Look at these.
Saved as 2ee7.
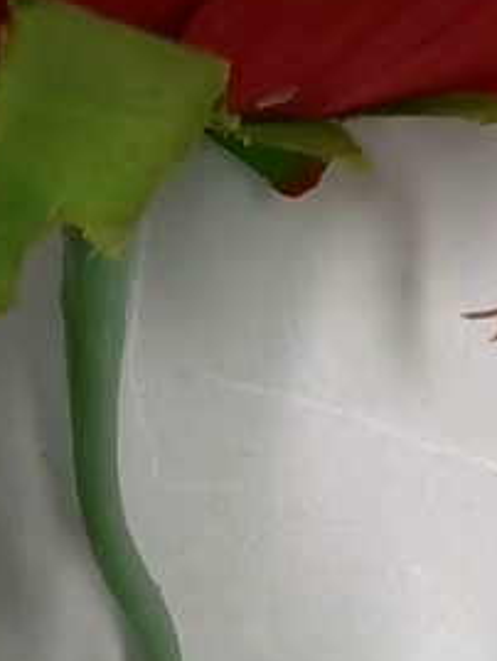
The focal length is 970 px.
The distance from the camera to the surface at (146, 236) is 0.105m.
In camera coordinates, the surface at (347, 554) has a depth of 0.106m.
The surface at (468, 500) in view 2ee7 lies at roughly 0.106m from the camera.
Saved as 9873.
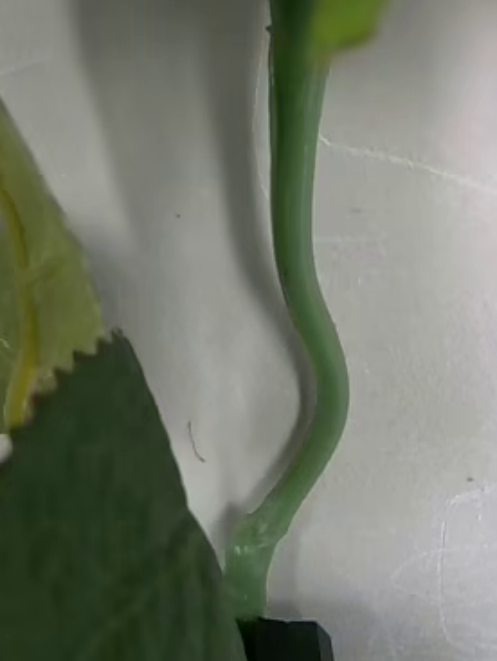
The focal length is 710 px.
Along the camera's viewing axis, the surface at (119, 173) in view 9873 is 0.090m out.
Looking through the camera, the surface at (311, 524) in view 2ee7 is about 0.106m away.
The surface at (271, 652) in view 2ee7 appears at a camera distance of 0.107m.
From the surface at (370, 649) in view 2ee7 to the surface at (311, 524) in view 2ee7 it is 0.016m.
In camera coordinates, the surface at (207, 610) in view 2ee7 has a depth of 0.107m.
